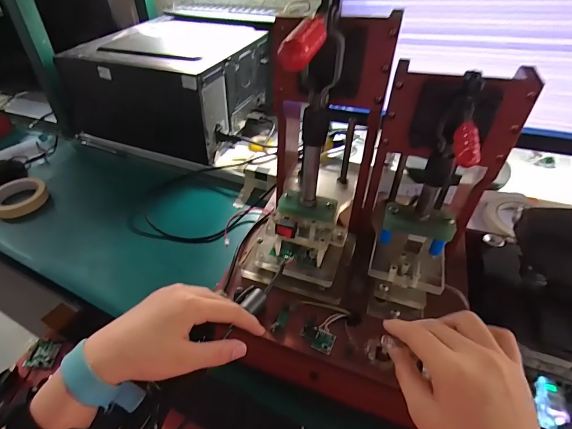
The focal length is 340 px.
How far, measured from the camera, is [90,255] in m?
0.500

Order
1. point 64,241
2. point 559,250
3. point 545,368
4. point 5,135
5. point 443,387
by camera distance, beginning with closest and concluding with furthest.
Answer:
1. point 443,387
2. point 545,368
3. point 559,250
4. point 64,241
5. point 5,135

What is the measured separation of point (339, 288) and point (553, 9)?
463mm

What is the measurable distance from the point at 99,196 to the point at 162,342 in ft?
1.448

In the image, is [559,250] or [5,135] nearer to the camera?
[559,250]

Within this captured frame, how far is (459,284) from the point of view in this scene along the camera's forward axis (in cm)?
40.1

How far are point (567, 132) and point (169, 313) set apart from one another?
0.615 m

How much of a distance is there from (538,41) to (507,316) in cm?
38.6

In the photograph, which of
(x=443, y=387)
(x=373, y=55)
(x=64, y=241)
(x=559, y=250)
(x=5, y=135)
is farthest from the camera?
(x=5, y=135)

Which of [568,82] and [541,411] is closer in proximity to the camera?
[541,411]

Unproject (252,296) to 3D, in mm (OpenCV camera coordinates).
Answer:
(-36, 80, 331)

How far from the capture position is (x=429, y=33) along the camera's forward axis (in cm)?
55.5

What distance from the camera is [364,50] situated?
0.308 m

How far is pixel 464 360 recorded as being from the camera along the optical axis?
25.3 centimetres

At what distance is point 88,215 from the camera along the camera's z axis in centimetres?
54.7

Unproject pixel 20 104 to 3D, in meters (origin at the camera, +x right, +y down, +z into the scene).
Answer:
(-0.744, -0.306, 0.854)

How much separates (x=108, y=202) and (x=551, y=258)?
619 mm

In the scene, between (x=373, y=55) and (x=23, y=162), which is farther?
(x=23, y=162)

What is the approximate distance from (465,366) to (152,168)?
0.598m

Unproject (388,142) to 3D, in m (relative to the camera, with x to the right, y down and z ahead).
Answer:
(0.096, -0.070, 0.351)

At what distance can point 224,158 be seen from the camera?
675mm

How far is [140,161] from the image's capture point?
0.692 m

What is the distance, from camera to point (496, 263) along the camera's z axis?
436 mm
